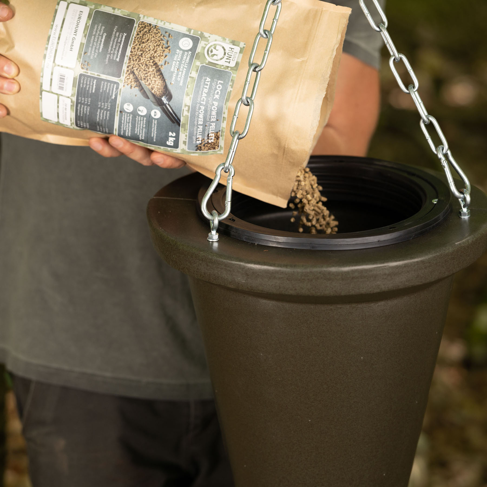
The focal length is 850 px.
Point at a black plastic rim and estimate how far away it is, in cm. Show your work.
Position in the image: (342, 194)
Endpoints: (206, 220), (449, 194)
Size in the image = √((449 - 206)² + (220 - 194)²) = 244 px
True size ≈ 25.0 cm
Distance = focal length · true size / size in the image = 850 · 25.0 / 244 = 87.1 cm
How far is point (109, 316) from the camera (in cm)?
109.7
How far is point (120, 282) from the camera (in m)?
1.089
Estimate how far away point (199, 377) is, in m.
1.111
